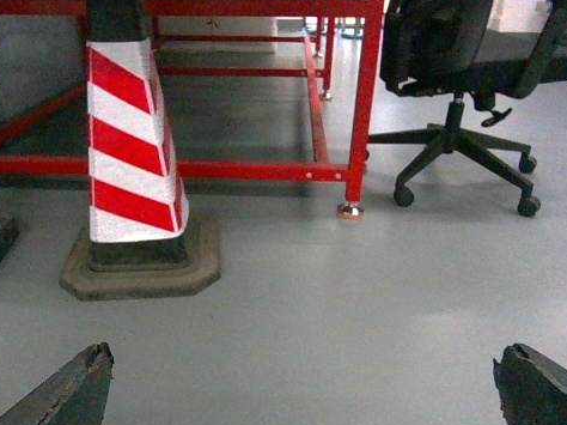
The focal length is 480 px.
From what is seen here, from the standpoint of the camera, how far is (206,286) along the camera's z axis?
109.6cm

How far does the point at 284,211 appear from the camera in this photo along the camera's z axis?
1457 millimetres

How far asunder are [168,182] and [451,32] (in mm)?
873

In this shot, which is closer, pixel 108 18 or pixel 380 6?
pixel 108 18

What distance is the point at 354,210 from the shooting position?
143.0cm

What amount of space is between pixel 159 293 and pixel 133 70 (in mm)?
477

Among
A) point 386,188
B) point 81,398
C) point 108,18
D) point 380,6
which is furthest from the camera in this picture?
point 386,188

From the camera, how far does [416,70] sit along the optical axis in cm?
143.5

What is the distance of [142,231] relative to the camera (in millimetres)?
1070

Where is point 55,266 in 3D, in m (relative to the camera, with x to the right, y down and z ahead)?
(-0.569, 0.135, 1.159)

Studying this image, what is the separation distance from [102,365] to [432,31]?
149.2 centimetres

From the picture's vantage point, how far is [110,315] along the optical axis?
1000 mm

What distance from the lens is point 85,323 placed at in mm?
973

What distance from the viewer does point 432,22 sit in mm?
1411

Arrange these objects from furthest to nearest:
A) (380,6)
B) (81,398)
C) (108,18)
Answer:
(380,6), (108,18), (81,398)

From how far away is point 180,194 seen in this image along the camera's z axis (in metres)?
1.155

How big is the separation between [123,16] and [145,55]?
0.272 ft

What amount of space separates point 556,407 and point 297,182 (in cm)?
157.3

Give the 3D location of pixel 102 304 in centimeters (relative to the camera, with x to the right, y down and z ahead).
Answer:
(-40.2, 20.5, 102.9)

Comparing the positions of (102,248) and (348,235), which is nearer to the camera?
(102,248)

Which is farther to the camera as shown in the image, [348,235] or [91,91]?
[348,235]

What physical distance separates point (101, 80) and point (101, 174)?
7.54 inches

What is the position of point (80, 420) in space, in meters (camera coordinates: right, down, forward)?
(-0.038, 0.039, 0.084)
